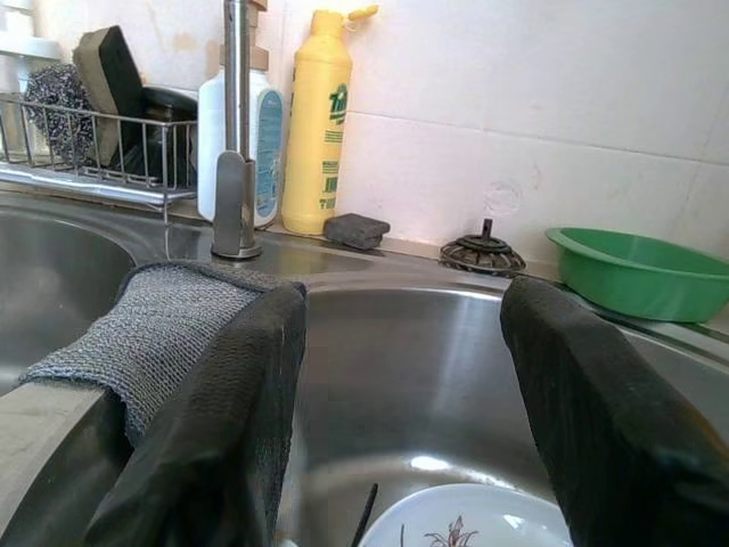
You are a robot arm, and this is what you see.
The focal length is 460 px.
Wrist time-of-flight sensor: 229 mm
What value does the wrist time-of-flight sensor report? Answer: The wrist time-of-flight sensor reports 229 mm.
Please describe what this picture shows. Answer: The picture shows a metal kitchen sink seen between two dark gripper fingers, with cleaning items arranged along the tiled wall behind it.
Compute the depth of point (x=480, y=169) in camera coordinates. Answer: 44.1 centimeters
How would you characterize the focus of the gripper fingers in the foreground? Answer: Somewhat soft and blurred.
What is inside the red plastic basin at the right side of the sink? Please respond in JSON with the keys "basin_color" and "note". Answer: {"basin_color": "green", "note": "The plastic basin at the right is green, not red, and its contents cannot be clearly seen from this angle."}
